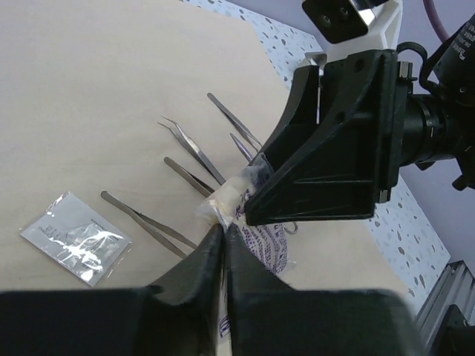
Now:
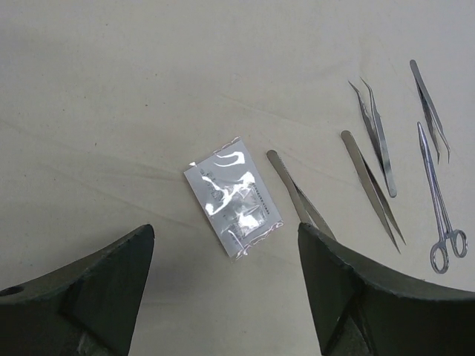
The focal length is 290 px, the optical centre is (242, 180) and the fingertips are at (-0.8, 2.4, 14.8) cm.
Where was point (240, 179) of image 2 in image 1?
[81, 222]
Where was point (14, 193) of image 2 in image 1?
out of view
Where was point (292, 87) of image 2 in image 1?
[106, 140]
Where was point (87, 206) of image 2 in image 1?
out of view
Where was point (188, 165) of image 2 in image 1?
[23, 227]
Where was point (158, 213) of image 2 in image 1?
[5, 276]
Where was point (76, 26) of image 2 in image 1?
out of view
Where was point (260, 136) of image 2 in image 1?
[90, 184]
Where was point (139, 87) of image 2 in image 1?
out of view
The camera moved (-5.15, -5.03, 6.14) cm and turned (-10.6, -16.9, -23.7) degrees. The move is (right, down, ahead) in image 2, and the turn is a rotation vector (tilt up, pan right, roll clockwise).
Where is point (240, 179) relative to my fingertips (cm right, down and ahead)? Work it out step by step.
Same point in image 1: (81, 222)
Lens distortion: small
Without the rotation = (81, 222) rotated by (10.6, 16.9, 23.7) degrees = (184, 123)
Shift in x = 184 - 240 = -56 px
Pixels from centre = 184 - 242 = -58 px
Depth = (focal length * move right - pixels from centre * move ahead) / shift = (290 * (-5.15) - (-58) * 6.14) / (-56) = (-1493.5 - (-356.12)) / (-56) = -1137.38 / (-56) = 20.3 cm
Right of the camera = (x - centre x) * depth / focal length = (240 - 242) * 20.3 / 290 = -0.1 cm
Down from the camera = (y - centre y) * depth / focal length = (179 - 180) * 20.3 / 290 = -0.1 cm
From the fingertips = (right, down, depth) - fingertips = (-0.1, -0.1, 20.3) - (-0.8, 2.4, 14.8) = (0.7, -2.5, 5.5) cm
Would the fingertips close on that exact spot? no
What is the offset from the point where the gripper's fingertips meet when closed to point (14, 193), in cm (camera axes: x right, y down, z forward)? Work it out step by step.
Same point in image 1: out of view, so can't triangulate
Depth by eye: about 13.9 cm
Right of the camera: about -11.1 cm
Down from the camera: about 0.6 cm
From the fingertips = (right, down, depth) - fingertips = (-11.1, 0.6, 13.9) - (-0.8, 2.4, 14.8) = (-10.3, -1.8, -0.9) cm
Would the fingertips close on that exact spot? no
